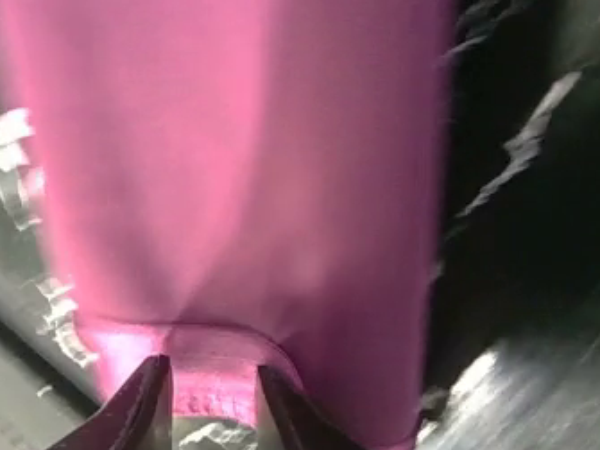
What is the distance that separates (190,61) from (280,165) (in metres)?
0.022

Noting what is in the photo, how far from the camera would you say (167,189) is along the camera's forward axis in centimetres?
12.8

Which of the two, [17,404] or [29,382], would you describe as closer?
[29,382]

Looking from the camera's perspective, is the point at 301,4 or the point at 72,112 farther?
the point at 72,112

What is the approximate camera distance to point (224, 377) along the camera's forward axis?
0.452 feet

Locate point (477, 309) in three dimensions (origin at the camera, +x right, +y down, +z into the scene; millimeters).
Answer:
(29, 14, 117)

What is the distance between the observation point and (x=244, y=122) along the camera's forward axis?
112 millimetres

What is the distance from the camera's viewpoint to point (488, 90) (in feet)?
0.319

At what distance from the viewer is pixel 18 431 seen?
0.976 feet

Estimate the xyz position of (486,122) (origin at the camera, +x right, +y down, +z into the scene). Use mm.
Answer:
(25, -14, 100)

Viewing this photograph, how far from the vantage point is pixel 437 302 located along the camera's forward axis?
121 mm

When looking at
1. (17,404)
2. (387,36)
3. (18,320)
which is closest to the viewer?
(387,36)

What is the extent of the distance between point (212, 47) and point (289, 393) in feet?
0.191

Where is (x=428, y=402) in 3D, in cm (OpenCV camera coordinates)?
(2.4, 3.4, 13.4)

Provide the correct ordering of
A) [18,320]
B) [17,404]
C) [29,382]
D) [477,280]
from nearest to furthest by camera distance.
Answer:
[477,280] < [18,320] < [29,382] < [17,404]

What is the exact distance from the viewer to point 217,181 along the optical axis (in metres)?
0.120

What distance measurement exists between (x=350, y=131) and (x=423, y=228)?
0.060 feet

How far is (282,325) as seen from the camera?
5.04 inches

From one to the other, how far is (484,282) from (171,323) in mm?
62

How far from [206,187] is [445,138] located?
42 mm

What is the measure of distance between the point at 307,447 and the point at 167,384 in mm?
55

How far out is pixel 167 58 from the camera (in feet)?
0.380

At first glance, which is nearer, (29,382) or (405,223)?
(405,223)
